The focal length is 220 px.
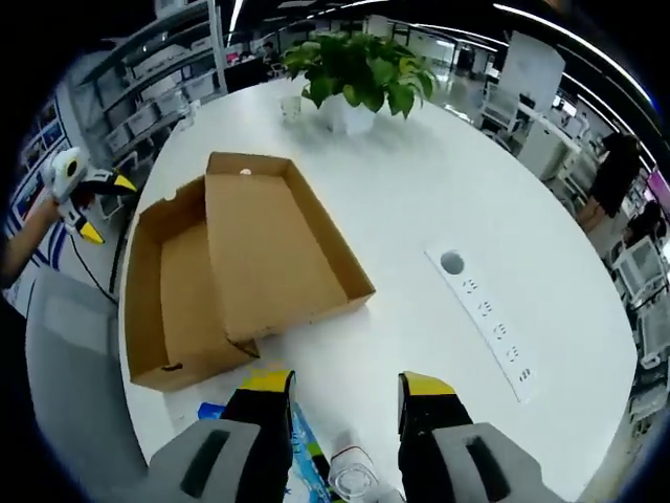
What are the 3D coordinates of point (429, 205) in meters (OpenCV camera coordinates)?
(0.156, -0.118, 0.380)

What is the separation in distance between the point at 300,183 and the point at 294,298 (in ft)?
0.664

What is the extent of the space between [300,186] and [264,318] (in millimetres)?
231

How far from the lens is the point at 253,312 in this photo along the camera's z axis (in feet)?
0.649

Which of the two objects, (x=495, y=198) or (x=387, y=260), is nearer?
(x=387, y=260)

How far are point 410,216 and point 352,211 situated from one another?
0.102m

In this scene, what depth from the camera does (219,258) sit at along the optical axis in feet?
0.702

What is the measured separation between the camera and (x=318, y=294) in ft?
0.835

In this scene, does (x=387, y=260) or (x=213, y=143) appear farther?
(x=213, y=143)

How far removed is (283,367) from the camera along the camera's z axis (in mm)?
240

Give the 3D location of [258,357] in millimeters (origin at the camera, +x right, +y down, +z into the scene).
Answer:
(-106, 107, 239)

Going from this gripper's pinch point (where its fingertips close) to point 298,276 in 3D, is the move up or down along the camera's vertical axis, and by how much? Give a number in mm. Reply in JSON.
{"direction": "up", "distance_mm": 47}

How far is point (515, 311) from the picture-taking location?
0.274 m

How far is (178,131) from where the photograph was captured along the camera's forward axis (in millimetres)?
684

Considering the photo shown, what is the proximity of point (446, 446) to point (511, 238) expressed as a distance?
1.460 feet

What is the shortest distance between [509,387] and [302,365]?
0.289 meters

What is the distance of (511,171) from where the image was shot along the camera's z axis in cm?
49.4

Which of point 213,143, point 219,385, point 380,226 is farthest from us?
point 213,143

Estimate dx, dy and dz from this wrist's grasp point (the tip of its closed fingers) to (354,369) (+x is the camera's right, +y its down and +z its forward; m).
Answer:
(-0.001, 0.062, 0.114)

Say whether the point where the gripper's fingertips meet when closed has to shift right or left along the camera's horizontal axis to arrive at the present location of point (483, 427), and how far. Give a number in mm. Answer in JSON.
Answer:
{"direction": "right", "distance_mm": 34}

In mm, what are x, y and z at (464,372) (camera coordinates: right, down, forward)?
(153, 133, 234)

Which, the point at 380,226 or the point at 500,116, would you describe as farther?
the point at 500,116

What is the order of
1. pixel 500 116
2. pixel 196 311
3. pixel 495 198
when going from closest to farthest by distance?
pixel 196 311 → pixel 495 198 → pixel 500 116

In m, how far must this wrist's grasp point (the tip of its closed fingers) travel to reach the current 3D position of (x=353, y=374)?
0.130

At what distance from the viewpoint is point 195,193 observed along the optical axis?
0.305 m

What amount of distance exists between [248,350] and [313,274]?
0.395 feet

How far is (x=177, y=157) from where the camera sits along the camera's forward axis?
0.519 m
